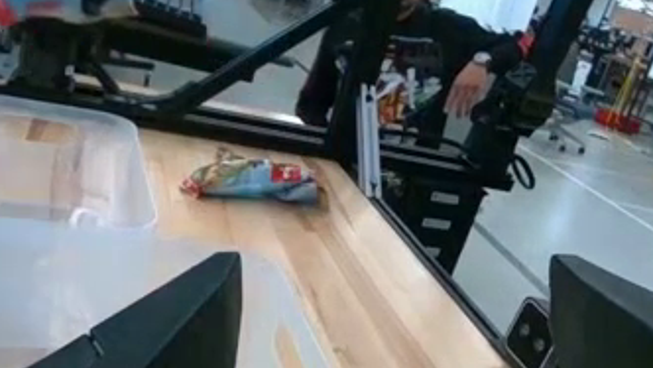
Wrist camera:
The camera is separated from point x=256, y=48 by 32.1 inches.
Measured point to point, point x=573, y=333 and point x=193, y=136 are 29.4 inches apart.
Point x=343, y=136 appears at a camera distance of 33.9 inches.
distance from point x=89, y=10 to point x=343, y=136 is roughly 20.7 inches
